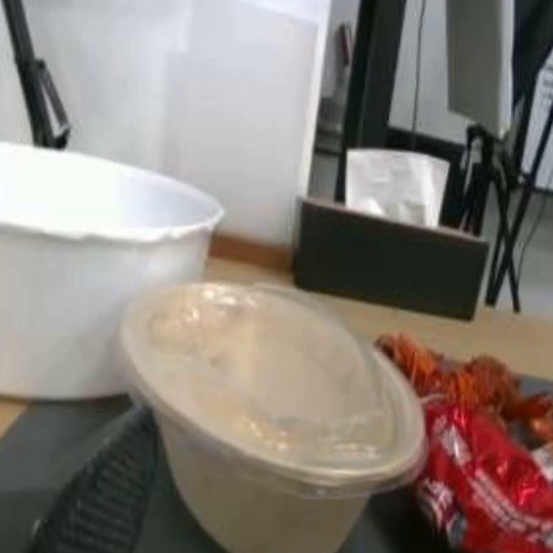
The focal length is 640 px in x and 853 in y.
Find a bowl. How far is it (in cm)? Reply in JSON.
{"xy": [288, 422], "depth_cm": 27.8}
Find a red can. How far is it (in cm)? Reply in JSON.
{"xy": [530, 547], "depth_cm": 28.8}
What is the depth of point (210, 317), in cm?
40.0
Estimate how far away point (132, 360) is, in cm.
30.1
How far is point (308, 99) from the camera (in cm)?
76.9
